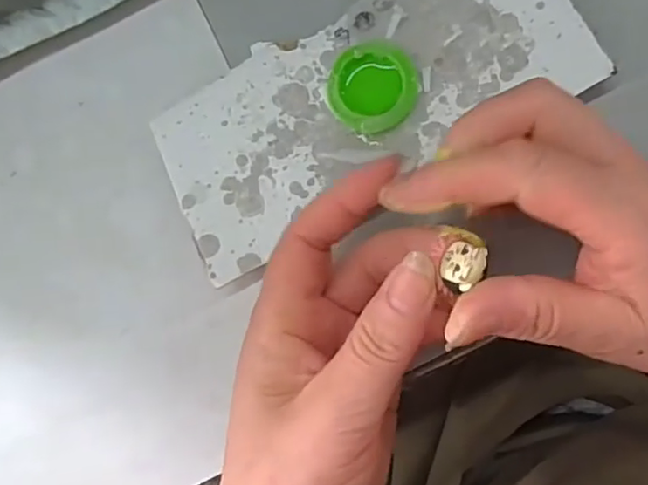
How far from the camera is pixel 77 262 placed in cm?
29.6

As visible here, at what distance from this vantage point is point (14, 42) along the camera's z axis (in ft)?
0.981

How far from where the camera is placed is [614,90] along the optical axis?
0.812ft

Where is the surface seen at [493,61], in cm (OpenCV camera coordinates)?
(7.4, -7.9, 24.3)

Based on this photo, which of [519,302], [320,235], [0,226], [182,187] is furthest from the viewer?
[0,226]

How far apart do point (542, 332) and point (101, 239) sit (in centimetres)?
20.9

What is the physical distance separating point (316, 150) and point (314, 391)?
10.7 cm

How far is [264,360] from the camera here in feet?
0.691

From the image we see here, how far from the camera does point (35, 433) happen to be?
30.0 centimetres

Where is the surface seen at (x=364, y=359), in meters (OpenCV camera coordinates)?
(0.014, 0.037, 0.193)

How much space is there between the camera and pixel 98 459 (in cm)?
29.5

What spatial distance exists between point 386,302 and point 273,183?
9.4 cm

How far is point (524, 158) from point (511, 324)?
5.1 cm

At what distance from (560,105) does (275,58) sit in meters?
0.136

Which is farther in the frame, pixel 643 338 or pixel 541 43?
pixel 541 43

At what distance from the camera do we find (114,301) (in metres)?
0.290

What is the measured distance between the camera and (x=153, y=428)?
0.290 metres

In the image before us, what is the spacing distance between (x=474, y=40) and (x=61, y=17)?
198 millimetres

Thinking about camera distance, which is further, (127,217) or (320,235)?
(127,217)

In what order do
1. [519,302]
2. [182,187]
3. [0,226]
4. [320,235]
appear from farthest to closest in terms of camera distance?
[0,226], [182,187], [320,235], [519,302]

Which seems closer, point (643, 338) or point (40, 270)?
point (643, 338)

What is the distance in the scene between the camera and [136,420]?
29.2 centimetres

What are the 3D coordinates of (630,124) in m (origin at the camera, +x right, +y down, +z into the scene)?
(0.137, -0.053, 0.246)
